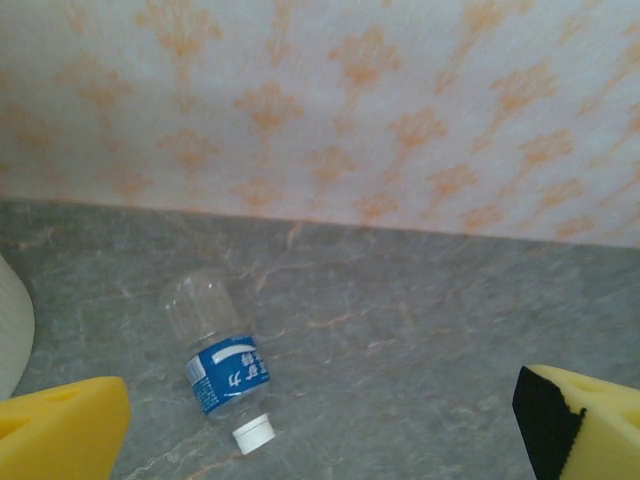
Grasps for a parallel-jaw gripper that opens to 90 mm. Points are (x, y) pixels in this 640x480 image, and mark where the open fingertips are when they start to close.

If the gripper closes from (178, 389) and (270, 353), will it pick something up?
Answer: Yes

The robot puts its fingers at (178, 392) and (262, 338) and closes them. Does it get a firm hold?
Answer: Yes

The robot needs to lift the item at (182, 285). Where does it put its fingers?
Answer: [[174, 381], [262, 339]]

